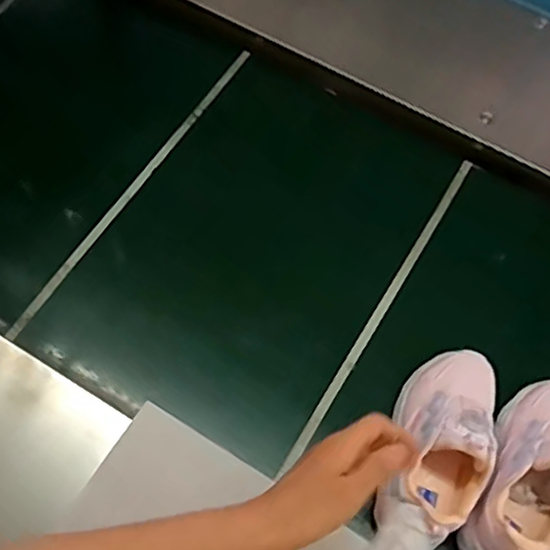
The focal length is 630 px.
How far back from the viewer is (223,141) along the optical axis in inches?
31.08

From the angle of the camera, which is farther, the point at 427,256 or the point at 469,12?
the point at 469,12

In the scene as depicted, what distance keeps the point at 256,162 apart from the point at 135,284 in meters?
0.218

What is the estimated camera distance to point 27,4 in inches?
34.68

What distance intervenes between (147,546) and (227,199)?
482 mm

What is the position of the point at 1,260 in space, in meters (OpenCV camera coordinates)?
(-0.429, -0.023, 0.949)

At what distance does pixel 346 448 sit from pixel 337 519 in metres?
0.049

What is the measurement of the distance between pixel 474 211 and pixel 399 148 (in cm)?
12.0

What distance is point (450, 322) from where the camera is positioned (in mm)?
708

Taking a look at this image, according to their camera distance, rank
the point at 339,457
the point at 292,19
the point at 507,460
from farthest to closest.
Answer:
1. the point at 292,19
2. the point at 507,460
3. the point at 339,457

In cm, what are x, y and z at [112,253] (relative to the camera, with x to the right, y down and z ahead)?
(-18.5, -2.4, 70.4)

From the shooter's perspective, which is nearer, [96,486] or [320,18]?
[96,486]

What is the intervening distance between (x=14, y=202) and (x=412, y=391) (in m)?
0.671

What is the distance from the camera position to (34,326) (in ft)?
2.110

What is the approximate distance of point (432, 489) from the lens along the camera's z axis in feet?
1.900

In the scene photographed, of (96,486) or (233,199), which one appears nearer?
(96,486)

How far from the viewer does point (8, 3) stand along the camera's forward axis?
851 millimetres

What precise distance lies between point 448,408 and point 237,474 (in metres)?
0.201

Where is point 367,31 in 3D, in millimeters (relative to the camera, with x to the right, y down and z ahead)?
(192, -517, 1445)

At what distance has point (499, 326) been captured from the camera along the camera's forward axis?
711 mm

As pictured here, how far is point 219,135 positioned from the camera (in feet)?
2.592

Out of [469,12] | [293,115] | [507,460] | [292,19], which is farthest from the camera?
[469,12]

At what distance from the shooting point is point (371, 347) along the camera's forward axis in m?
0.678
